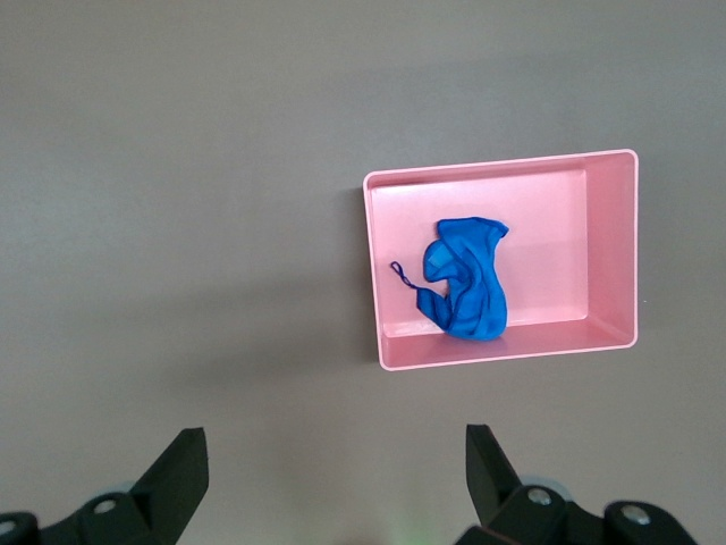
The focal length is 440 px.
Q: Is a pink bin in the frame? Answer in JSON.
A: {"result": true}
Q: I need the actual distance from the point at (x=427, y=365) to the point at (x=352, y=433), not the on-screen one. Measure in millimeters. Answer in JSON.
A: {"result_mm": 198}
